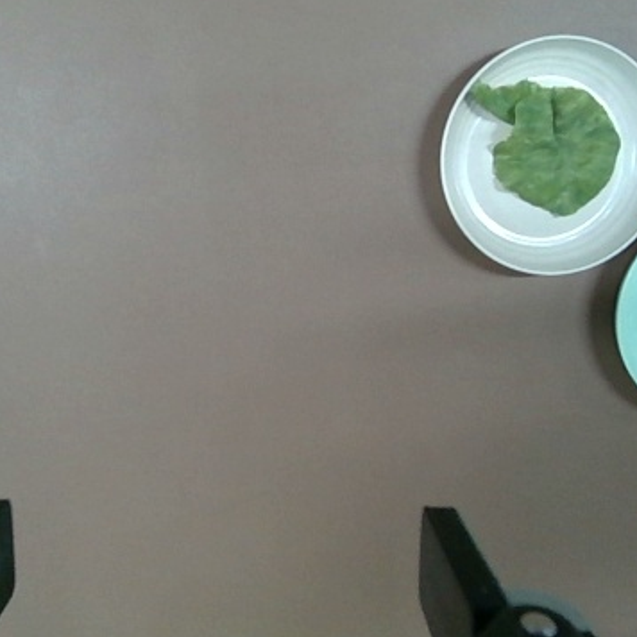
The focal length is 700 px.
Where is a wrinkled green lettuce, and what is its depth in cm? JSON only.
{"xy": [555, 161], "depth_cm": 58.9}
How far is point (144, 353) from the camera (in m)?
0.615
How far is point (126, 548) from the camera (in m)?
0.642
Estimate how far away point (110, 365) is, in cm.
61.6
